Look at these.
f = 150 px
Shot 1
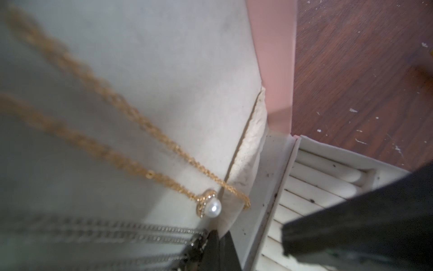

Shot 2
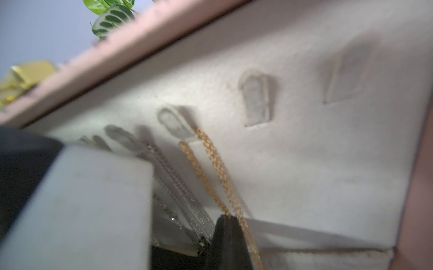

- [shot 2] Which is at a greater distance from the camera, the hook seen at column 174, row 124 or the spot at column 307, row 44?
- The hook seen at column 174, row 124.
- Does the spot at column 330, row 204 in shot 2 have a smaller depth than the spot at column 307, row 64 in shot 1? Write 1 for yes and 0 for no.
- 1
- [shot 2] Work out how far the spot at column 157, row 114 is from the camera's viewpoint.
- 2.4 inches.
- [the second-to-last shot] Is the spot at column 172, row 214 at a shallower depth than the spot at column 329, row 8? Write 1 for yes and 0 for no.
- 1
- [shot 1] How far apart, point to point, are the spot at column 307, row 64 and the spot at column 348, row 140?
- 5.2 inches.
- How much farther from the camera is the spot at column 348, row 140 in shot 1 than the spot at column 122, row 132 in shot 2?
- 5.0 inches.
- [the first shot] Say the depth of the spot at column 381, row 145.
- 7.6 inches.
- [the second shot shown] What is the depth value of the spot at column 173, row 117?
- 2.4 inches.
